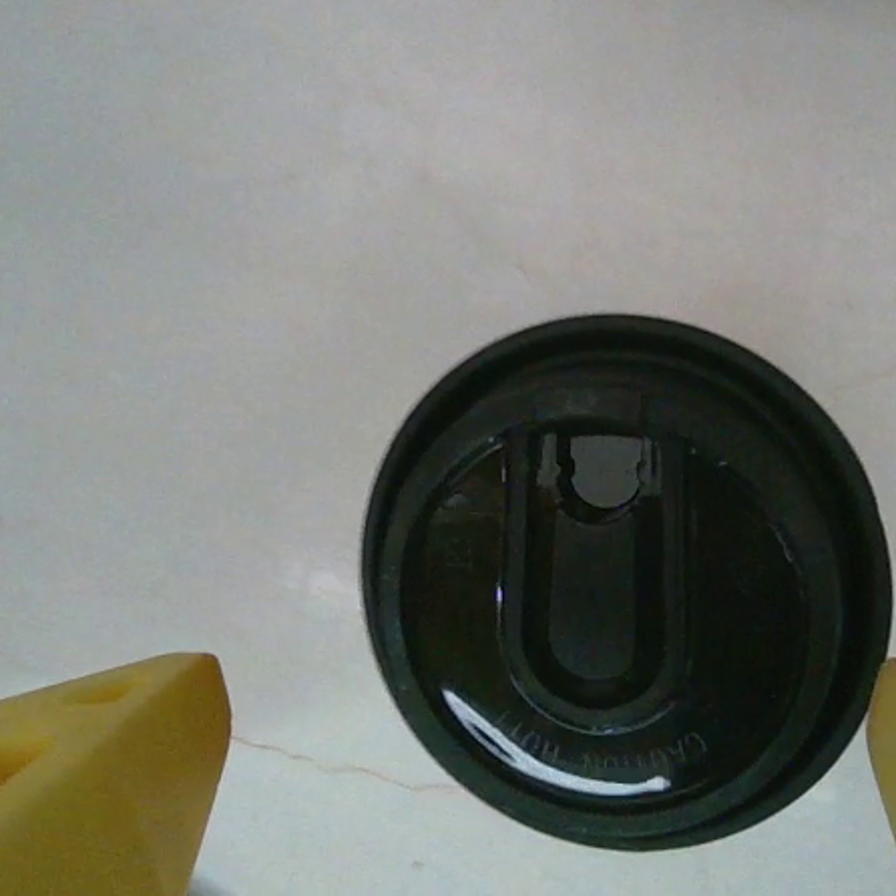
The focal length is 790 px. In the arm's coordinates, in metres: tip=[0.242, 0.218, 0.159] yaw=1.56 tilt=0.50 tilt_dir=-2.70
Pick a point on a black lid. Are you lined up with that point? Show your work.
Black lid: at (621, 575)
Going straight down, the gripper lands at: (588, 634)
Error right in the picture ≈ 0.005 m
Error up in the picture ≈ 0.010 m
Picture right, in the arm's axes = (cos(yaw), sin(yaw)) = (cos(1.56), sin(1.56)) = (0.011, 1.000)
Picture up, in the arm's axes = (-sin(yaw), cos(yaw)) = (-1.000, 0.011)
Move = error right * picture right + error up * picture up = 0.005 * (0.011, 1.000) + 0.010 * (-1.000, 0.011) = (-0.010, 0.005) m
Goal = tip + move = (0.242, 0.218) + (-0.010, 0.005) = (0.232, 0.223) m
Length of the move = sqrt((-0.010)^2 + 0.005^2) = 0.011 m
Lined up (within 0.02 m)? 0.011 < 0.02, so yes
